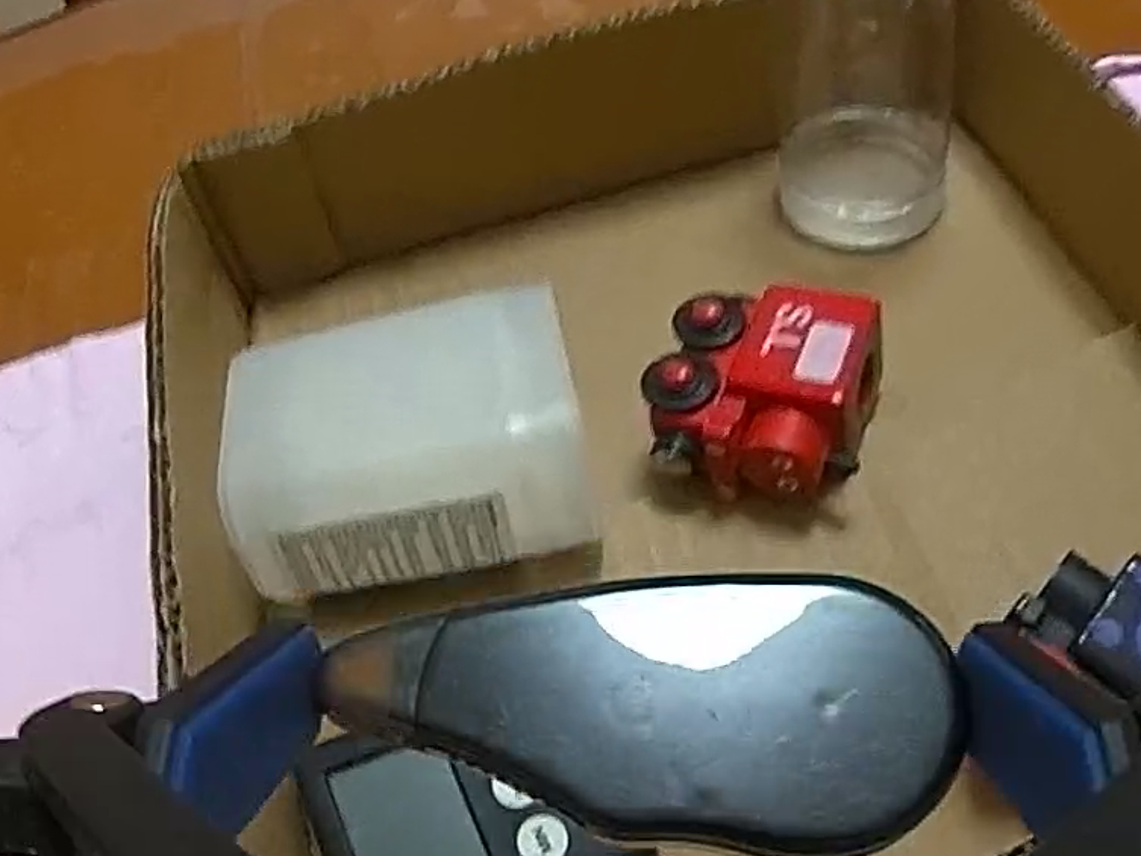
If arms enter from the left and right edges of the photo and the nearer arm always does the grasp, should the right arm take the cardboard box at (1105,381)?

Yes

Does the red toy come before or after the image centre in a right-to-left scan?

Before

